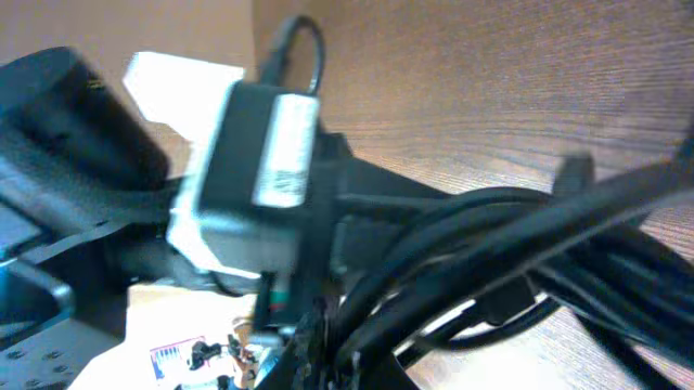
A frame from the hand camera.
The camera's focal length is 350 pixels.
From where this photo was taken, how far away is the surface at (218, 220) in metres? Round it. 0.10
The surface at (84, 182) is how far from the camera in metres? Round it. 0.14
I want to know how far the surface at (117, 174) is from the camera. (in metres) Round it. 0.15
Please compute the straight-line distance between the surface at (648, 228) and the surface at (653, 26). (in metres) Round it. 0.10
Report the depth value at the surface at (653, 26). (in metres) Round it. 0.17
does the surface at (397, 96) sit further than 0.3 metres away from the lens yes
